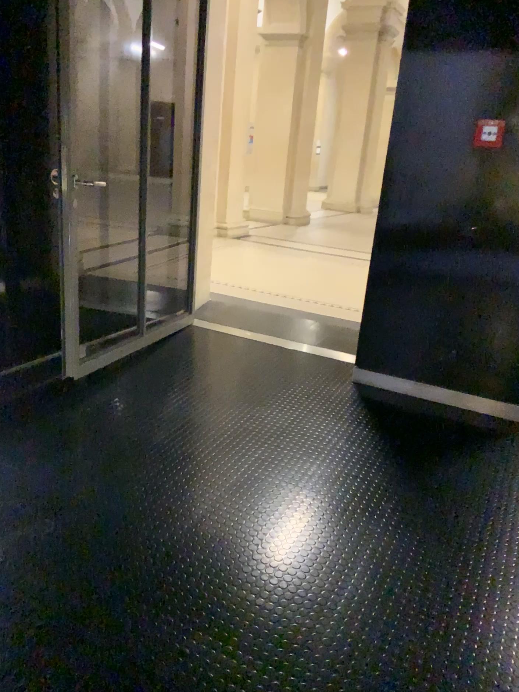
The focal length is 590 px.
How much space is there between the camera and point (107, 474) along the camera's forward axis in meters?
2.53

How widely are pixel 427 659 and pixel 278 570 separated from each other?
1.79ft

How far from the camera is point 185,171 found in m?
3.96

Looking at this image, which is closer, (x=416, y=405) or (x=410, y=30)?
(x=410, y=30)

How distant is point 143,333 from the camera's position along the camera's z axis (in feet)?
12.3

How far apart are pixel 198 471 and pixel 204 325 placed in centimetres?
193

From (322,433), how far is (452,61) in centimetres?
198

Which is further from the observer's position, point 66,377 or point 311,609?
point 66,377

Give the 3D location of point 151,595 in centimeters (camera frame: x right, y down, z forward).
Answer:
(-35, 81, 192)

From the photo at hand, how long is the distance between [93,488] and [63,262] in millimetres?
1196

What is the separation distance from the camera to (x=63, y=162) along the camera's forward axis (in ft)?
9.38

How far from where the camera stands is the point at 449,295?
321cm

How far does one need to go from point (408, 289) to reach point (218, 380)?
3.99 feet

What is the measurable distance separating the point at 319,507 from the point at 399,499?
1.17 ft

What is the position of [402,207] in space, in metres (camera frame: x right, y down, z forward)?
(0.79, -0.76, 3.21)

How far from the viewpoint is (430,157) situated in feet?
10.1

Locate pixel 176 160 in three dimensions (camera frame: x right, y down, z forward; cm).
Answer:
(-55, -122, 385)

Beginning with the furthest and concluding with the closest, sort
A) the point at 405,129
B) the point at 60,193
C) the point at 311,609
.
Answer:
the point at 405,129 → the point at 60,193 → the point at 311,609

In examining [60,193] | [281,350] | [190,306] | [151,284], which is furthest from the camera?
[190,306]

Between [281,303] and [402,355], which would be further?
[281,303]

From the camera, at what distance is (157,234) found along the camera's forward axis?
367 cm

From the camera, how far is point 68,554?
207 cm

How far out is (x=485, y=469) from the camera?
2.73 m
